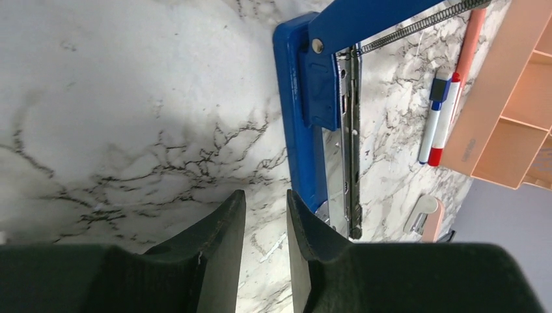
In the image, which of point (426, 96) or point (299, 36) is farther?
point (426, 96)

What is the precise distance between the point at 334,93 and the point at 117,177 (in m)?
0.094

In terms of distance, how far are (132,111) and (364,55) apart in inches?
5.57

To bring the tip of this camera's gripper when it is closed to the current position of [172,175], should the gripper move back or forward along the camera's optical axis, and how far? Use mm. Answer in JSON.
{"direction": "back", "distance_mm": 29}

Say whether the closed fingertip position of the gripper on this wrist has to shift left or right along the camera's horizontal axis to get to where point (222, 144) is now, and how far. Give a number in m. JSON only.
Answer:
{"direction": "left", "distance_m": 0.019}

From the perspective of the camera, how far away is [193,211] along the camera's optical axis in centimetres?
13.5

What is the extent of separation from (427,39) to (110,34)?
23.0 cm

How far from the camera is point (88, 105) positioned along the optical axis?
0.089 metres

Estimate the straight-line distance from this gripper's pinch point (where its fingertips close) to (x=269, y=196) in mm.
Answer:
21

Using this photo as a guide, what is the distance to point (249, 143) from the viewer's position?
0.467 feet

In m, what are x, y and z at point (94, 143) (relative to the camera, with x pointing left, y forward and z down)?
(0.063, 0.095, -0.006)

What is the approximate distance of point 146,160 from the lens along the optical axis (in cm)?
10.9

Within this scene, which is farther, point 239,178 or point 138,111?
point 239,178

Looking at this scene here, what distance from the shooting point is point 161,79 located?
10.1 cm

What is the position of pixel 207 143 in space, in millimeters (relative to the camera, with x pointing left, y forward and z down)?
(31, 125, -7)

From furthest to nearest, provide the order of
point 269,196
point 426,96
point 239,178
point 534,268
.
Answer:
point 534,268 → point 426,96 → point 269,196 → point 239,178

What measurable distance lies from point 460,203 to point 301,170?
67.3 centimetres

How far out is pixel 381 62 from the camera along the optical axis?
195 millimetres

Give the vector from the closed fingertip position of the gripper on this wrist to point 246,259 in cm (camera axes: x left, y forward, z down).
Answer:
(1.3, 3.0, 4.5)

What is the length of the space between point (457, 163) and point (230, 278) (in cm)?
38.2

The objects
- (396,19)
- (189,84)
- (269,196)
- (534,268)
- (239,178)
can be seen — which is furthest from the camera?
(534,268)

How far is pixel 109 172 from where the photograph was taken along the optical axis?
0.102 meters

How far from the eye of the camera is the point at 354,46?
0.121m

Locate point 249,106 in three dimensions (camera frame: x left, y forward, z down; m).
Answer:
(0.014, 0.133, -0.025)

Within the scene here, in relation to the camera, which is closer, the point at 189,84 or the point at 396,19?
the point at 396,19

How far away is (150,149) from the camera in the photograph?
10.9 cm

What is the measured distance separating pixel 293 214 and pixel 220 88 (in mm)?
60
